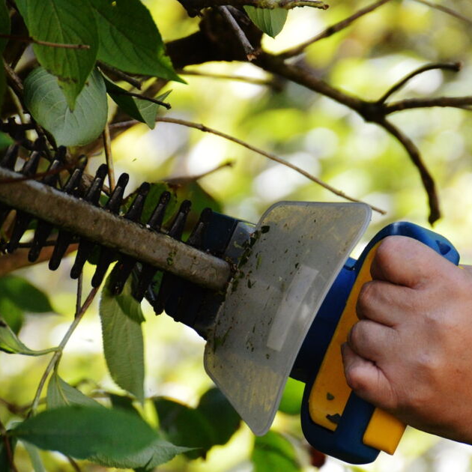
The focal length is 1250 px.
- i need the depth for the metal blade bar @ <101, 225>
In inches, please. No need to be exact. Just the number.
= 26
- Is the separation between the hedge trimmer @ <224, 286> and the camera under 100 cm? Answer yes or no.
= yes
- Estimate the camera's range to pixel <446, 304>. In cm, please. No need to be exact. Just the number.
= 70
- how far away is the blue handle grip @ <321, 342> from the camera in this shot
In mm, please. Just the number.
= 747
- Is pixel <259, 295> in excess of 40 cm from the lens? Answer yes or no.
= yes
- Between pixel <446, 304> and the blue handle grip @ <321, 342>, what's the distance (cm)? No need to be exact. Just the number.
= 9
